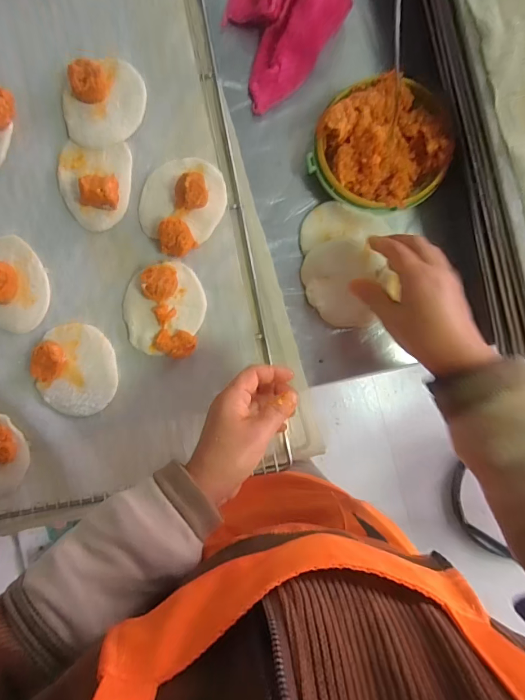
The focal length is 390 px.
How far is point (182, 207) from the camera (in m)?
0.392
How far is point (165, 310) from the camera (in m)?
0.411
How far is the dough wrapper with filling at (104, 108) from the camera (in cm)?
41.8
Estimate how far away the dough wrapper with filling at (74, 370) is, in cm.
41.7
